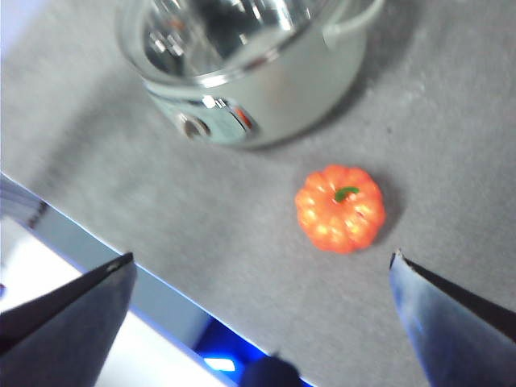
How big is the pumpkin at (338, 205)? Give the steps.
Real size ≈ 8.1 cm
Edge pixels: (325, 167), (354, 251)
Size in pixels = √((354 − 325)² + (251 − 167)²) = 89 px
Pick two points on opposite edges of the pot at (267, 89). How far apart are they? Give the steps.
Real size ≈ 21.9 cm
Edge pixels: (139, 74), (356, 74)
Size in pixels = 356 − 139 = 217 px
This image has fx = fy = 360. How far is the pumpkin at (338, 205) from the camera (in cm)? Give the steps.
Depth = focal length × real size / size in pixels = 360 × 8.1 / 89 = 32.8 cm
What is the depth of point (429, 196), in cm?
34.2
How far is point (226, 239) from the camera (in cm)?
40.2
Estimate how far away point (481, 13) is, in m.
0.390
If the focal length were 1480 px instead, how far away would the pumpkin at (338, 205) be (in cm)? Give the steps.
Depth = focal length × real size / size in pixels = 1480 × 8.1 / 89 = 134.7 cm
